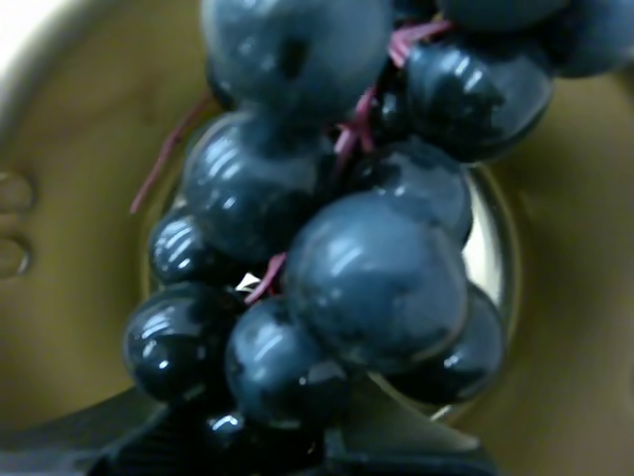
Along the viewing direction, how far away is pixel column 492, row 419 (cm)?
Around 13.1 centimeters.
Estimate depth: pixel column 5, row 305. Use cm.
The camera is 9.7 centimeters from pixel column 5, row 305.
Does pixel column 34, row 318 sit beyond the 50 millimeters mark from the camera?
Yes
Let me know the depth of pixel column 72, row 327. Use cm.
That's 11.2 centimeters.
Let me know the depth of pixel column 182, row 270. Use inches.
Around 2.9 inches.
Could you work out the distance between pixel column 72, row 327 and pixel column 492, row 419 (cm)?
Estimated: 13.9 centimeters.
